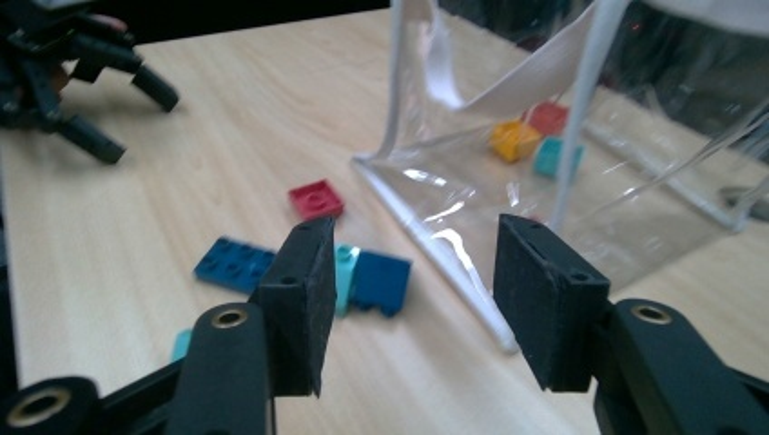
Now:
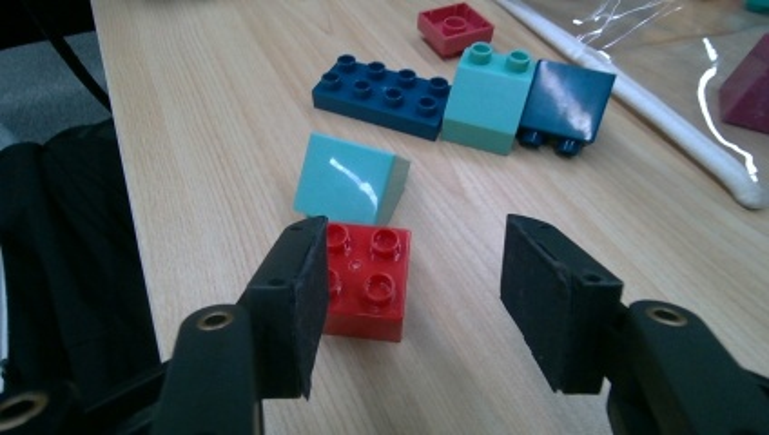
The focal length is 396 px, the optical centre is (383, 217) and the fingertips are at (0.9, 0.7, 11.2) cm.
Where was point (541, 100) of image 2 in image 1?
[363, 280]
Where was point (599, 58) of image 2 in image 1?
[423, 226]
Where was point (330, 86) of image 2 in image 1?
[207, 267]
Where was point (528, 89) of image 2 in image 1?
[353, 272]
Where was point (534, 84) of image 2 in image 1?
[356, 268]
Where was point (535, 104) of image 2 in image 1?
[359, 283]
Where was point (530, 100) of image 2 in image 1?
[355, 280]
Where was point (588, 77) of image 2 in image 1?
[394, 263]
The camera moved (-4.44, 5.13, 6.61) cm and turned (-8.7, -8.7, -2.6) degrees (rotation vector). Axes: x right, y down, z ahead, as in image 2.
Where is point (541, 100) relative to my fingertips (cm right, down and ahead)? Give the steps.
In image 1: (363, 280)
Lens distortion: small
With the camera's turn undone = (363, 280) rotated by (8.7, 8.7, 2.6) degrees = (422, 220)
Shift in y = 220 − 100 = 120 px
Pixels from centre = 220 − 217 = 3 px
Depth = (focal length × move down − pixels from centre × move ahead) / shift = (396 × 5.13 − 3 × 6.61) / 120 = (2031.48 − 19.83) / 120 = 2011.65 / 120 = 16.8 cm
Right of the camera = (x − centre x) × depth / focal length = (541 − 383) × 16.8 / 396 = 6.7 cm
Down from the camera = (y − centre y) × depth / focal length = (100 − 217) × 16.8 / 396 = -5.0 cm
From the fingertips = (right, down, depth) − fingertips = (6.7, -5.0, 16.8) − (0.9, 0.7, 11.2) = (5.8, -5.7, 5.6) cm
Would the fingertips close on that exact spot? no
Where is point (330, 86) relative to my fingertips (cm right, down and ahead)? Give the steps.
In image 1: (207, 267)
Lens distortion: small
With the camera's turn undone = (207, 267) rotated by (8.7, 8.7, 2.6) degrees = (275, 199)
Shift in y = 199 − 86 = 113 px
Pixels from centre = 199 − 217 = -18 px
Depth = (focal length × move down − pixels from centre × move ahead) / shift = (396 × 5.13 − (-18) × 6.61) / 113 = (2031.48 − (-118.98)) / 113 = 2150.46 / 113 = 19.0 cm
Right of the camera = (x − centre x) × depth / focal length = (330 − 383) × 19.0 / 396 = -2.5 cm
Down from the camera = (y − centre y) × depth / focal length = (86 − 217) × 19.0 / 396 = -6.3 cm
From the fingertips = (right, down, depth) − fingertips = (-2.5, -6.3, 19.0) − (0.9, 0.7, 11.2) = (-3.4, -7.0, 7.8) cm
Would the fingertips close on that exact spot? no
